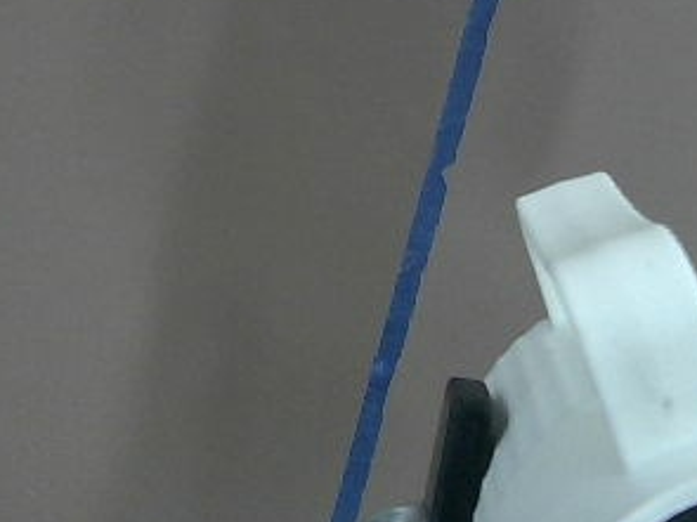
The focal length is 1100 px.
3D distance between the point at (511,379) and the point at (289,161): 21.9 cm.
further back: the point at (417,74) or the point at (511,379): The point at (417,74).
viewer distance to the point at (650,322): 16.4 cm.
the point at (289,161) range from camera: 41.5 cm.
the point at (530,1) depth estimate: 39.3 cm.
